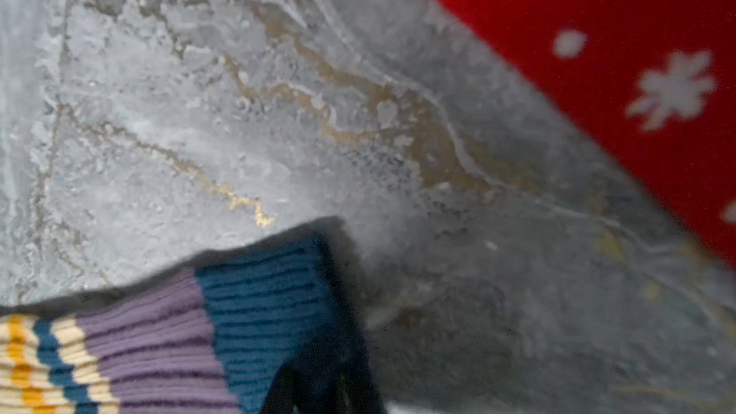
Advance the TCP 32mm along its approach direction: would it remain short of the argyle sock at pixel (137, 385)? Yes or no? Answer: No.
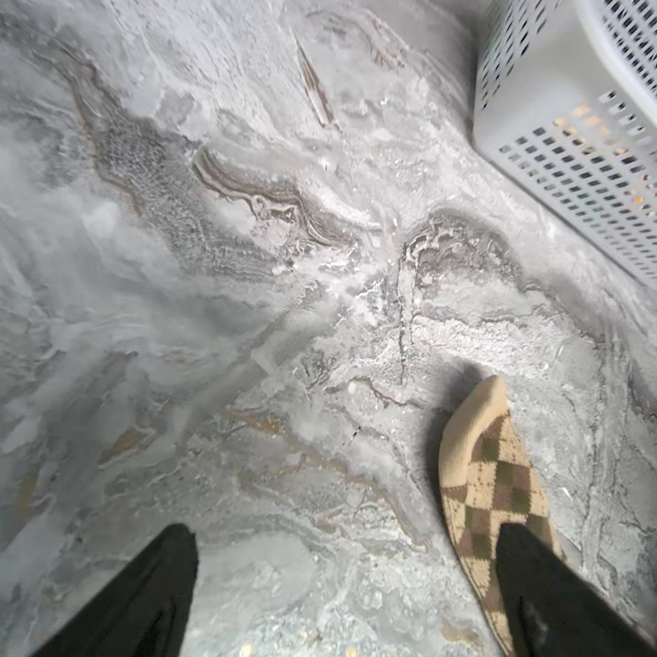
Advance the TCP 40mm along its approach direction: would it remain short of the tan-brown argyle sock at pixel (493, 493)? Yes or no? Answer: Yes.
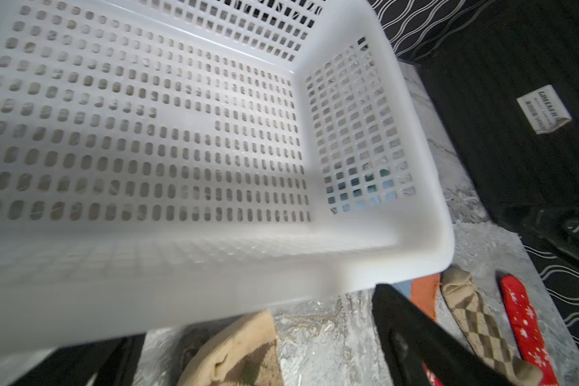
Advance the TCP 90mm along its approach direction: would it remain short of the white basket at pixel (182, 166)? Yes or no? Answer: Yes.
